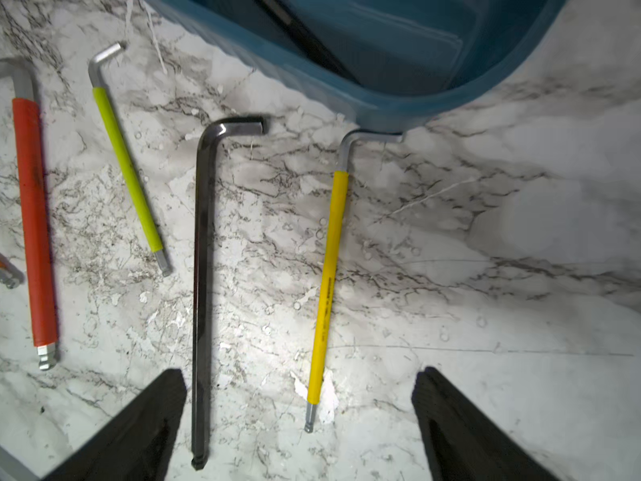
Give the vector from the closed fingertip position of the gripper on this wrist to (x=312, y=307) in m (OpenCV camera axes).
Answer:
(0.000, -0.008, 0.086)

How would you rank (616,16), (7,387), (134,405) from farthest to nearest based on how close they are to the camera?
(7,387), (616,16), (134,405)

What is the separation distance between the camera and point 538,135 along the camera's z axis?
0.16 m

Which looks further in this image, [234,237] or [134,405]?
[234,237]

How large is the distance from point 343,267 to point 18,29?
0.31 m

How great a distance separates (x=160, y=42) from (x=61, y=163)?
0.12m

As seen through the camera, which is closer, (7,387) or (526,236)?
(526,236)

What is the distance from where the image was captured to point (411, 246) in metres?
0.17

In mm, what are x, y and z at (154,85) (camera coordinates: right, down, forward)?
(-122, -106, 187)

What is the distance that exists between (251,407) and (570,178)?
23.9cm

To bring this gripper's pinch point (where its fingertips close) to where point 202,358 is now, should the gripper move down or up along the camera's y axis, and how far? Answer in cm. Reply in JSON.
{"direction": "down", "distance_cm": 2.6}

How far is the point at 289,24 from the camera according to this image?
171 millimetres

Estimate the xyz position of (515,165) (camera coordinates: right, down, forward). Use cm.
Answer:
(11.2, -4.1, 16.4)

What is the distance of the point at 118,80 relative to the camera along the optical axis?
7.48 inches

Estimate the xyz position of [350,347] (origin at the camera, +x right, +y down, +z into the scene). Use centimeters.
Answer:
(1.9, 6.6, 18.0)

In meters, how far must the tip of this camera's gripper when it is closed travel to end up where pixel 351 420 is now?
0.11

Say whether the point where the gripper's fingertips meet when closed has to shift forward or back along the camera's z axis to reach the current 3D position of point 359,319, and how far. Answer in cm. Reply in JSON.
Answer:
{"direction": "forward", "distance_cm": 8.3}

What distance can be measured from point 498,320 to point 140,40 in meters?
0.30

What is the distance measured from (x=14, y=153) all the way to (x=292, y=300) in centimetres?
25.7

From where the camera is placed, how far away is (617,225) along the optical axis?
0.16m

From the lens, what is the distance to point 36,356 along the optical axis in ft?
0.68

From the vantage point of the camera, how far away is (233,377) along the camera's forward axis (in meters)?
0.19

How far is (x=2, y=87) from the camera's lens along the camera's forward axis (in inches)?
7.98

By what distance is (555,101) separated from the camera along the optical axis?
0.16 metres

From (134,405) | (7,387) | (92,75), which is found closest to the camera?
(134,405)

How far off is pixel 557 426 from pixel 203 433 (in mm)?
221

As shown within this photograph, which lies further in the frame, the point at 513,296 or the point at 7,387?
the point at 7,387
